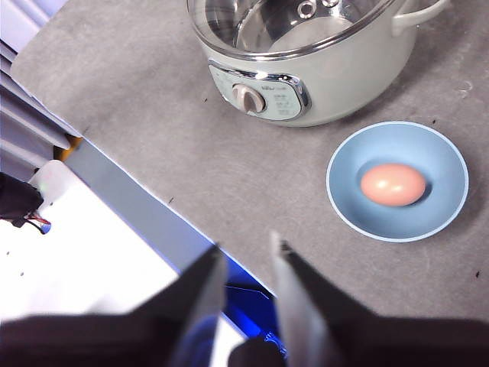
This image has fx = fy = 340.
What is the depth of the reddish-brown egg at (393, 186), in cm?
34.8
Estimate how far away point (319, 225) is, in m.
0.38
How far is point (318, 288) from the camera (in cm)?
9.3
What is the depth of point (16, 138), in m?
1.42
